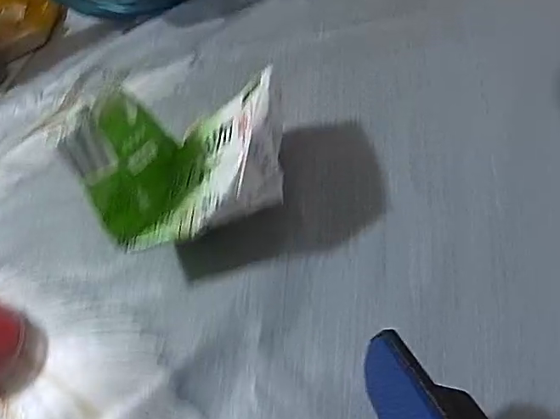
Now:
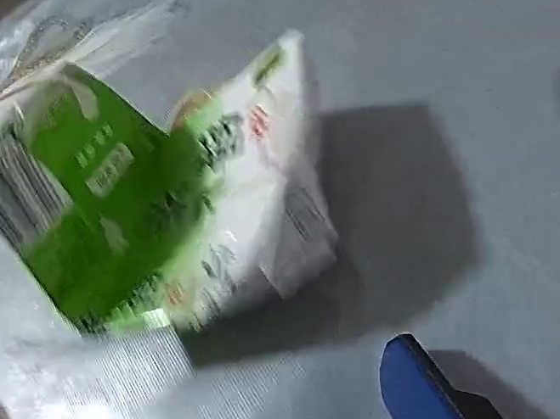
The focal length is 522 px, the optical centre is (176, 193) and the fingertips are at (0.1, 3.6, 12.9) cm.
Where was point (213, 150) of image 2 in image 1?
[213, 144]
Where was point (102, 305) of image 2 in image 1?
[134, 231]
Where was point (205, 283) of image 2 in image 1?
[201, 211]
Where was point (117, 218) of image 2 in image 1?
[145, 188]
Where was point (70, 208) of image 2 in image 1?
[117, 168]
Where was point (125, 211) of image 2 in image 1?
[150, 186]
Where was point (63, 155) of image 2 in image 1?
[113, 140]
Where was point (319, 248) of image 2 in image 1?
[275, 190]
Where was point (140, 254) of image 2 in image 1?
[159, 208]
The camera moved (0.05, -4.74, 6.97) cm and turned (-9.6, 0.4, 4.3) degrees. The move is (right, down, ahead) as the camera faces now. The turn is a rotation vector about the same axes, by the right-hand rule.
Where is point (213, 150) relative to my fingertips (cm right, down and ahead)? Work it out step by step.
In image 1: (213, 144)
Lens distortion: small
Corrected for the turn = (213, 144) rotated by (9.6, -0.4, -4.3) degrees = (203, 51)
Disparity in y = 51 - 150 = -99 px
Pixels from centre = 51 - 193 = -142 px
Depth = (focal length * move down - pixels from centre * move ahead) / disparity = (522 * (-4.74) - (-142) * 6.97) / (-99) = (-2474.28 - (-989.74)) / (-99) = -1484.54 / (-99) = 15.0 cm
Right of the camera = (x - centre x) * depth / focal length = (213 - 176) * 15.0 / 522 = 1.1 cm
Down from the camera = (y - centre y) * depth / focal length = (150 - 193) * 15.0 / 522 = -1.2 cm
From the fingertips = (right, down, depth) - fingertips = (1.1, -1.2, 15.0) - (0.1, 3.6, 12.9) = (1.0, -4.8, 2.1) cm
Between the fingers? no
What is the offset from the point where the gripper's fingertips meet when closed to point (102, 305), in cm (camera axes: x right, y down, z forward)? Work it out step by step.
In image 1: (134, 231)
Lens distortion: small
Corrected for the turn = (134, 231) rotated by (9.6, -0.4, -4.3) degrees = (130, 147)
Disparity in y = 147 - 305 = -158 px
Pixels from centre = 147 - 193 = -46 px
Depth = (focal length * move down - pixels from centre * move ahead) / disparity = (522 * (-4.74) - (-46) * 6.97) / (-158) = (-2474.28 - (-320.62)) / (-158) = -2153.66 / (-158) = 13.6 cm
Right of the camera = (x - centre x) * depth / focal length = (102 - 176) * 13.6 / 522 = -1.9 cm
Down from the camera = (y - centre y) * depth / focal length = (305 - 193) * 13.6 / 522 = 2.9 cm
From the fingertips = (right, down, depth) - fingertips = (-1.9, 2.9, 13.6) - (0.1, 3.6, 12.9) = (-2.0, -0.7, 0.7) cm
Between the fingers? maybe
